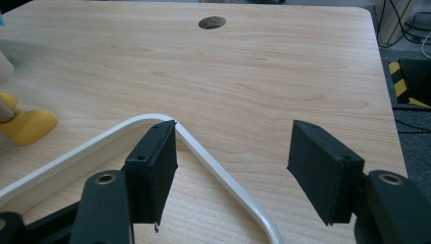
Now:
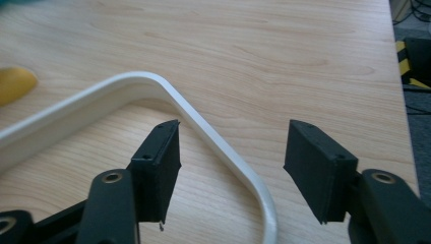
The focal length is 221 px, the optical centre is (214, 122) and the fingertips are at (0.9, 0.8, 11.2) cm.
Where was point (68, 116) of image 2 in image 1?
[88, 156]
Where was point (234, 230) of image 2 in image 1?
out of view
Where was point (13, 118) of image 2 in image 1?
[37, 158]
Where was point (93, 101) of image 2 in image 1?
[110, 141]
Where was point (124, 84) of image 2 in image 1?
[139, 125]
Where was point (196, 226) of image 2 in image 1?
out of view
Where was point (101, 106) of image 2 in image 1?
[117, 145]
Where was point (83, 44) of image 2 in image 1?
[98, 84]
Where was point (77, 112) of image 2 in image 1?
[97, 152]
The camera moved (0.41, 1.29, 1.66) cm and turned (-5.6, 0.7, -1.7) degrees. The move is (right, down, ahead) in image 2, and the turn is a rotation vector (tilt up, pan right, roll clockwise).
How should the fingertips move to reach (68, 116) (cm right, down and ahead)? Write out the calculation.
Same point in image 1: (88, 156)
Lens distortion: small
With the camera's turn undone = (88, 156) rotated by (5.6, -0.7, 1.7) degrees = (85, 131)
Parallax in x = 85 − 68 = 17 px
Pixels from centre = 85 − 214 = -129 px
Depth = (focal length × move right − pixels from centre × move ahead) ÷ parallax = (221 × 0.41 − (-129) × 1.66) ÷ 17 = (90.61 − (-214.14)) ÷ 17 = 304.75 ÷ 17 = 17.9 cm
Right of the camera = (x − centre x) × depth ÷ focal length = (68 − 214) × 17.9 ÷ 221 = -11.8 cm
Down from the camera = (y − centre y) × depth ÷ focal length = (116 − 122) × 17.9 ÷ 221 = -0.5 cm
From the fingertips = (right, down, depth) − fingertips = (-11.8, -0.5, 17.9) − (0.9, 0.8, 11.2) = (-12.7, -1.3, 6.7) cm
Is that point where the fingertips would close? no
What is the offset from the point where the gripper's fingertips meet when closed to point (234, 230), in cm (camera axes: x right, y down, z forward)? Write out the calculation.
Same point in image 1: out of view, so can't triangulate
Depth by eye ≈ 13.7 cm
Right of the camera = (x − centre x) × depth ÷ focal length = (234 − 214) × 13.7 ÷ 221 = 1.2 cm
Down from the camera = (y − centre y) × depth ÷ focal length = (230 − 122) × 13.7 ÷ 221 = 6.7 cm
From the fingertips = (right, down, depth) − fingertips = (1.2, 6.7, 13.7) − (0.9, 0.8, 11.2) = (0.3, 5.9, 2.5) cm
Is that point where the fingertips would close? no
